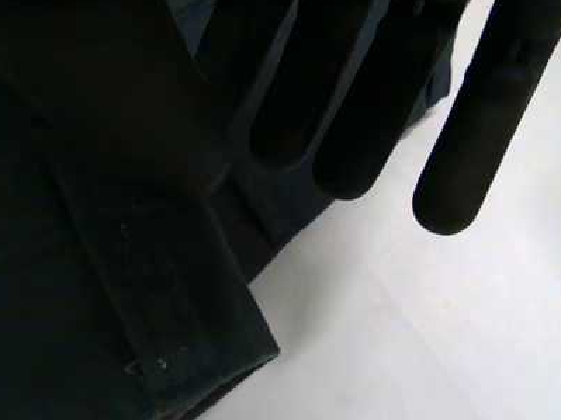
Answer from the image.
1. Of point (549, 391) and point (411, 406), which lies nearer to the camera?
point (411, 406)
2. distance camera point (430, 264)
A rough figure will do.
0.25 m
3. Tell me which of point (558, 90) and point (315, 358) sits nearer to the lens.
point (315, 358)
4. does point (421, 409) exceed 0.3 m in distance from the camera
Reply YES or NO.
NO
